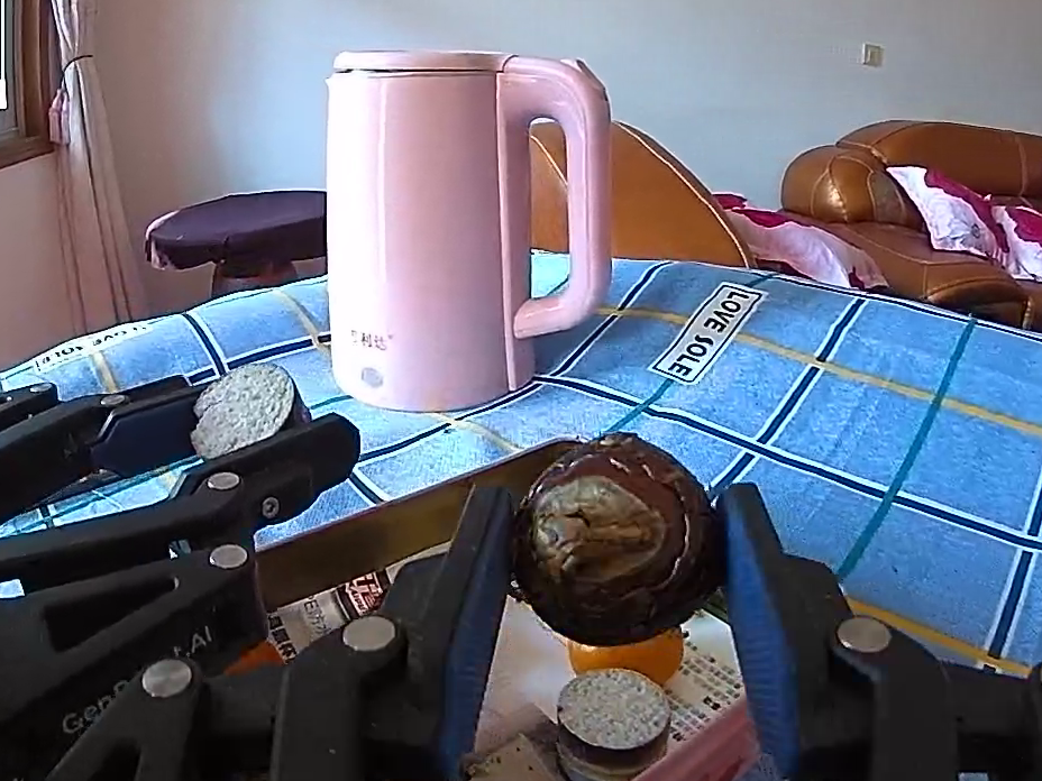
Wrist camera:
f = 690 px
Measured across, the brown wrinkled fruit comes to four centimetres.
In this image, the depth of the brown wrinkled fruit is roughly eleven centimetres.
